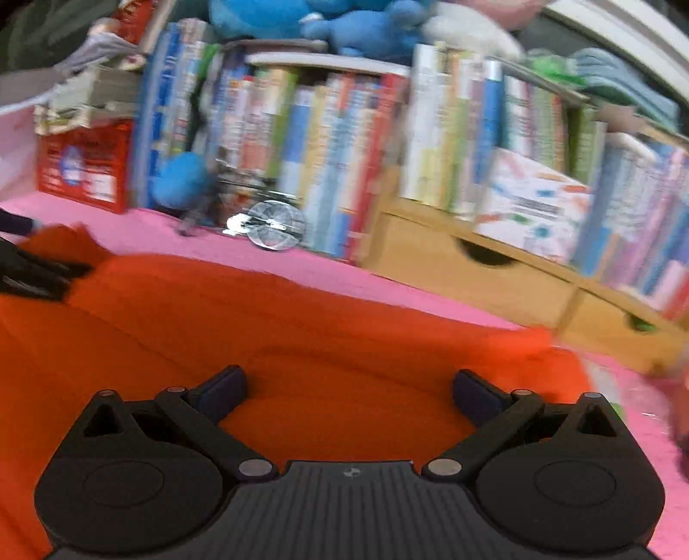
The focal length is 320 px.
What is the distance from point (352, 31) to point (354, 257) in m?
0.28

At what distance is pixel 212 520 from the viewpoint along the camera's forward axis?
3.9 centimetres

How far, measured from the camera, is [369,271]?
1.181 feet

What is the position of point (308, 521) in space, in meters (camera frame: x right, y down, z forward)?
(-0.007, 0.036, 0.042)

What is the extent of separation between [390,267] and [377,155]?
0.400 ft

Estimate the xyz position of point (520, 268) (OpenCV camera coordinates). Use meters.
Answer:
(0.180, -0.029, 0.309)

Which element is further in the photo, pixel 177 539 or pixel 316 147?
pixel 316 147

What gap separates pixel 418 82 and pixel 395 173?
124mm

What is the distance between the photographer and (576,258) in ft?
1.01

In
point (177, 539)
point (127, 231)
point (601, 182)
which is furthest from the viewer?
point (127, 231)

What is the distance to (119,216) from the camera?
1.203ft

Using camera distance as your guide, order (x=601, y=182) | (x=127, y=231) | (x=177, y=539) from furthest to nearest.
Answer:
(x=127, y=231) > (x=601, y=182) > (x=177, y=539)

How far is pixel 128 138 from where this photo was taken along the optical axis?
1.090 feet

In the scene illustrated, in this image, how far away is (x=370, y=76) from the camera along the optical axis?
30.1cm

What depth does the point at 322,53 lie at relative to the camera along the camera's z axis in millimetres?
304

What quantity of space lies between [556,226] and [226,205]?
39.1 cm

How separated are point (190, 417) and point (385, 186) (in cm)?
30.1

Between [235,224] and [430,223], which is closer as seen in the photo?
[430,223]

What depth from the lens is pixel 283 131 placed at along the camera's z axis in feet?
1.18

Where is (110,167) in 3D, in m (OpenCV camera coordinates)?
(-0.361, -0.192, 0.354)

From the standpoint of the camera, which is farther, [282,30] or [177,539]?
[282,30]

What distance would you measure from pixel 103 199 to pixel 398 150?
1.464 feet

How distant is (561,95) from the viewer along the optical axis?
27.5 centimetres
